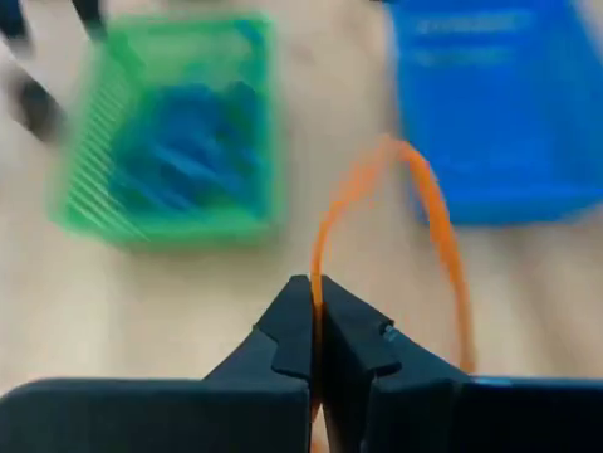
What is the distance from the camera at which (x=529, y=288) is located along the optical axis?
24.1 cm

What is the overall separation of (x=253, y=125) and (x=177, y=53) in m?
0.08

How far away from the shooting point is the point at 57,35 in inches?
13.01

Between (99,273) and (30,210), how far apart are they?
7.2 centimetres

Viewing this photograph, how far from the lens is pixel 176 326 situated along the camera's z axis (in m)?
0.23

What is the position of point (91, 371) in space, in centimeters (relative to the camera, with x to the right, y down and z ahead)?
(-11.7, 8.0, 21.5)

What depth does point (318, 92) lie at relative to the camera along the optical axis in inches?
12.02

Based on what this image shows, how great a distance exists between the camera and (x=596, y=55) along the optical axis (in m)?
0.25

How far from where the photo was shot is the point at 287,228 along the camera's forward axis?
25.6cm

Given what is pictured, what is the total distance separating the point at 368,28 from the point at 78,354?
12.44 inches

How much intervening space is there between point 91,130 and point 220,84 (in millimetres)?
91

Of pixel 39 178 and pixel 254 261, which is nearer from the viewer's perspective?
pixel 254 261

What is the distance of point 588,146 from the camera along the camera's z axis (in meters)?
0.25

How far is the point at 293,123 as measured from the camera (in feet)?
0.96

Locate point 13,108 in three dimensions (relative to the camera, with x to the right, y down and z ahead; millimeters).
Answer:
(-222, -90, 296)

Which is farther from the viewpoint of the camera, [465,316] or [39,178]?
[39,178]
